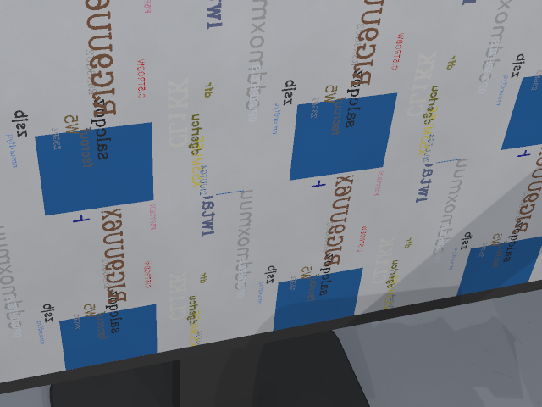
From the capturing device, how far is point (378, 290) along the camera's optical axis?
55.2 centimetres

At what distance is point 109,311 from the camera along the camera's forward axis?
19.39 inches

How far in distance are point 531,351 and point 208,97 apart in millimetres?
403

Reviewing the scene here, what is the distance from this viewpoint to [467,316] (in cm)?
72.1

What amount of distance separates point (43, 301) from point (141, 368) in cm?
18.9

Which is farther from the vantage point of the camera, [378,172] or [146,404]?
[146,404]

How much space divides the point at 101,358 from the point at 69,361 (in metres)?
0.02

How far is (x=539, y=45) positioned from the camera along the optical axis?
0.46 metres

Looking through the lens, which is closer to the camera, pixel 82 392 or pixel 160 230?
pixel 160 230

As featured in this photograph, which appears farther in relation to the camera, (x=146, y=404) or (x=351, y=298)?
(x=146, y=404)

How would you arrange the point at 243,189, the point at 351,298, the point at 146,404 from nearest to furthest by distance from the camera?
1. the point at 243,189
2. the point at 351,298
3. the point at 146,404

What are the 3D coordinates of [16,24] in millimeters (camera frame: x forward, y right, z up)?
(364, -105, 74)

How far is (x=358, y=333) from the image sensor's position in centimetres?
69.9

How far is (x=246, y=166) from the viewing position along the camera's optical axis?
0.45 metres

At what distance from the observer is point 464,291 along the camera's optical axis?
0.58 meters

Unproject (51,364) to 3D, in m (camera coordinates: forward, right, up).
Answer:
(0.507, -0.126, -0.092)

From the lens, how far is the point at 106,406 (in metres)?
0.62

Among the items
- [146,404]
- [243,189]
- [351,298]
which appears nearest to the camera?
[243,189]

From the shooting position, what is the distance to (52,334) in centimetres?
49.1

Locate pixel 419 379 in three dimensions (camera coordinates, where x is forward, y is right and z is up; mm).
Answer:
(669, 113, -133)

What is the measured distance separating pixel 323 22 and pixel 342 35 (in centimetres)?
1.3

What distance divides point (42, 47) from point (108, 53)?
0.093 feet

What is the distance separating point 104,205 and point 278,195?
9.3 cm
